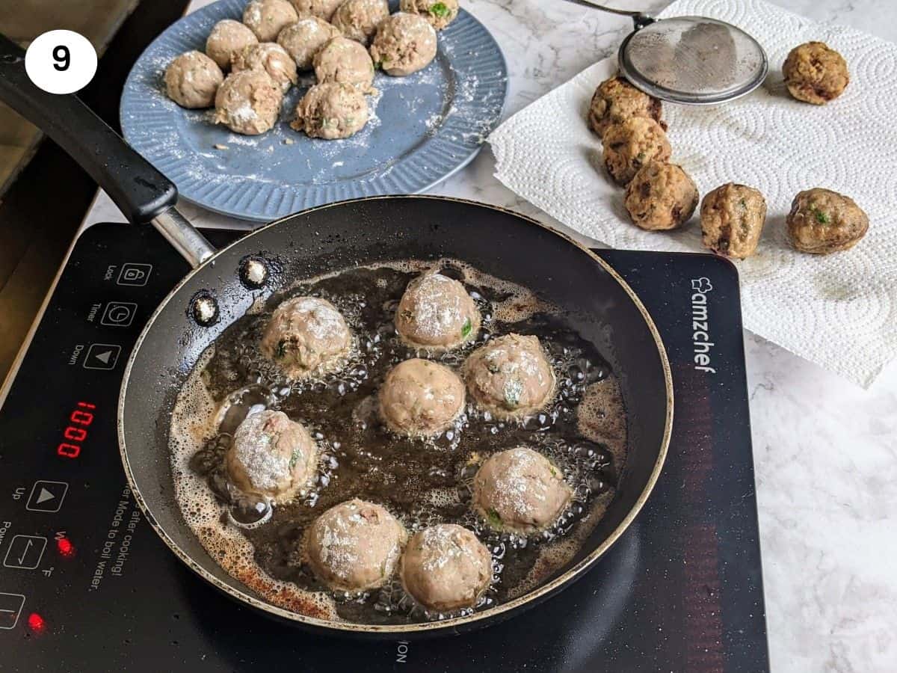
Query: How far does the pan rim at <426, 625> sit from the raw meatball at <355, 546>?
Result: About 0.063 m.
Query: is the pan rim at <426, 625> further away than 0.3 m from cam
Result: Yes.
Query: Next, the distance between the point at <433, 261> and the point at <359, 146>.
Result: About 0.129 m.
